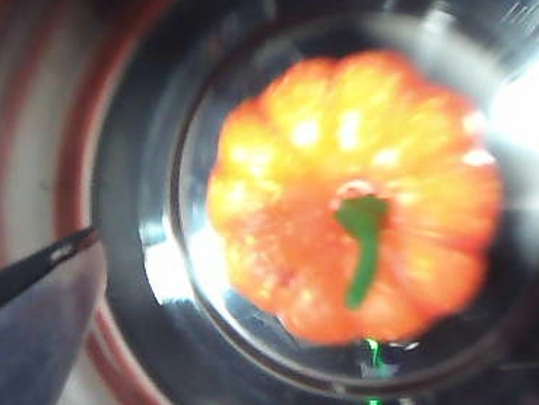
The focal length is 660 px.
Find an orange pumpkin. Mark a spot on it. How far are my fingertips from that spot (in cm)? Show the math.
Where the fingertips would meet: pixel (335, 245), depth ≈ 13.4 cm
Orange pumpkin: pixel (355, 193), depth ≈ 16.3 cm
Forward = object depth - fingertip depth = 16.3 - 13.4 = 2.9 cm
Right of the fingertips ≈ 0.5 cm
Down from the fingertips ≈ -0.7 cm
Distance = sqrt(forward^2 + right^2 + down^2) = sqrt(2.9^2 + 0.5^2 + (-0.7)^2) = 3.0 cm
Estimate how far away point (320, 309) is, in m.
0.16
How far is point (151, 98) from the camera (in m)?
0.23
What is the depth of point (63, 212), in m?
0.20
